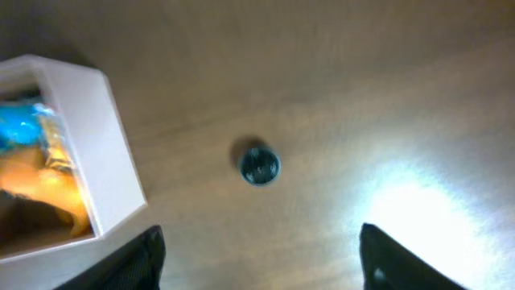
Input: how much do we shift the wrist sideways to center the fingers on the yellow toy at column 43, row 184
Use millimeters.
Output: Laterally, the yellow toy at column 43, row 184 lies away from the gripper tips by 235 mm left.
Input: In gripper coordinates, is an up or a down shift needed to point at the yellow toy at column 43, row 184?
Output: For pointing at the yellow toy at column 43, row 184, the required vertical shift in the tool frame is down.
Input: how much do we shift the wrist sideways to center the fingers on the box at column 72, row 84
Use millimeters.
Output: Laterally, the box at column 72, row 84 lies away from the gripper tips by 194 mm left.
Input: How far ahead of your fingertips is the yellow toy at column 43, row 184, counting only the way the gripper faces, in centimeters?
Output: Along the tool axis, the yellow toy at column 43, row 184 sits beyond the tool tip by 16.8 cm.
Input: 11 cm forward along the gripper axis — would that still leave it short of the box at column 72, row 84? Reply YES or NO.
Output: YES
